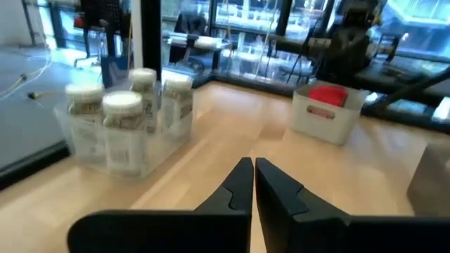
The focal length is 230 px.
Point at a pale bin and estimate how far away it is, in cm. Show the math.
Location: (316, 126)
Endpoints: (292, 104), (357, 119)
Span in pixels = √((357 − 292)² + (119 − 104)²) = 67 px
True span ≈ 12.9 cm
Depth = focal length × true span ÷ span in pixels = 230 × 12.9 ÷ 67 = 44.3 cm
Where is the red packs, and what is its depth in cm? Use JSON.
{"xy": [327, 95], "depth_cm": 48.5}
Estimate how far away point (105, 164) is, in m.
0.307
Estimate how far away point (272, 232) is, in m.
0.076
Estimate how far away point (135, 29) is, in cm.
130.3
